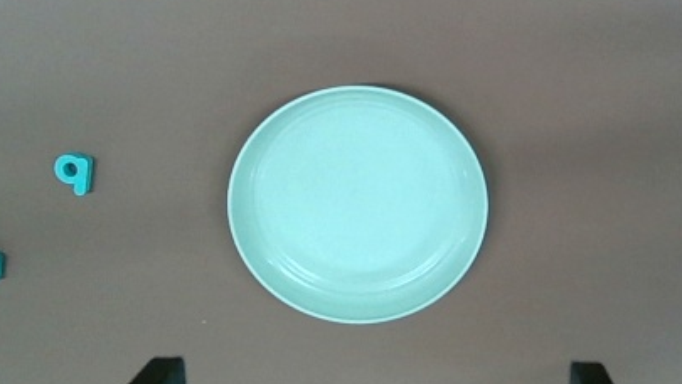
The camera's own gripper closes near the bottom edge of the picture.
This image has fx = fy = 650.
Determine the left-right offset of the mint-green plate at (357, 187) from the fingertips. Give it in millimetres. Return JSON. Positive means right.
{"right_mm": -40}

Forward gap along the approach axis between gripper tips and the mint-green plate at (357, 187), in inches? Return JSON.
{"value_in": 13.9}

